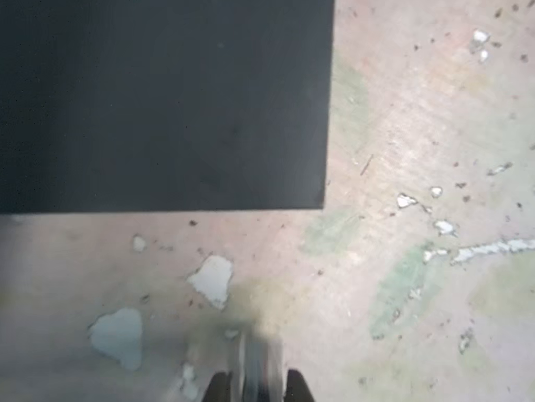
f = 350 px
Prompt: How far to go forward till I'm level with the small pale plug @ (x=257, y=358) (millimetres)?
Response: Roughly 19 mm.

